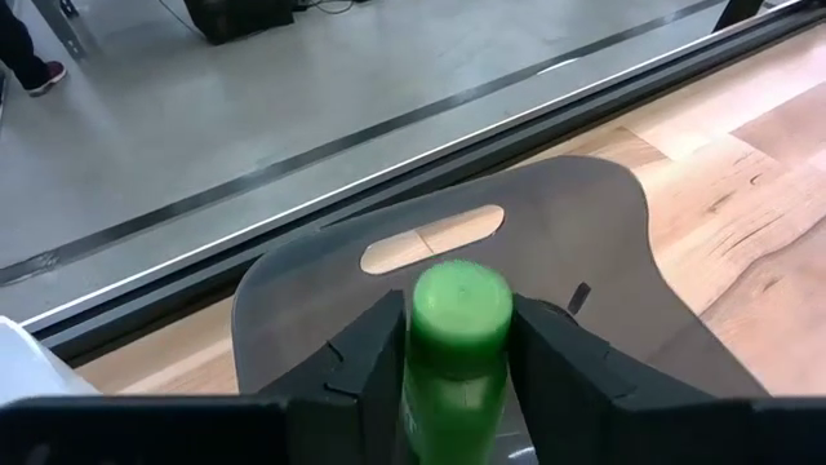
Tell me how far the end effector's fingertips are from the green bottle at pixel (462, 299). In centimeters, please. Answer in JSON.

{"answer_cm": 1.8}

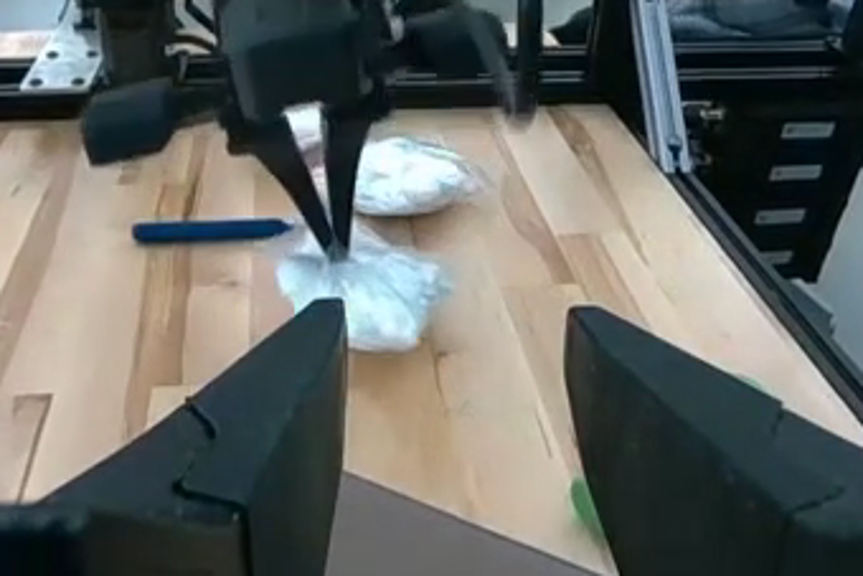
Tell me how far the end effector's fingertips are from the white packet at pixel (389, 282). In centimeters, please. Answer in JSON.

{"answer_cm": 29.3}

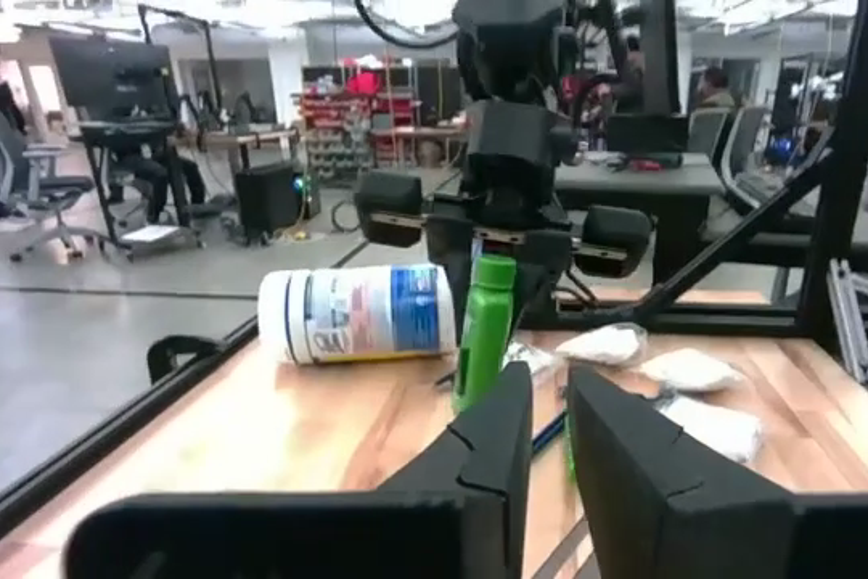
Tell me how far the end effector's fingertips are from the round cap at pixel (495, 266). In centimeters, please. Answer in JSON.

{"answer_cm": 18.2}

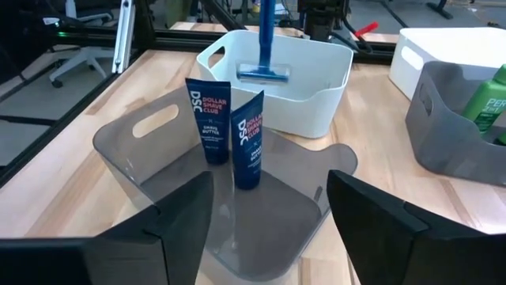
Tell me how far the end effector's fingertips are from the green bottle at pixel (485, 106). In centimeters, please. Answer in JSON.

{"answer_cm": 33.5}

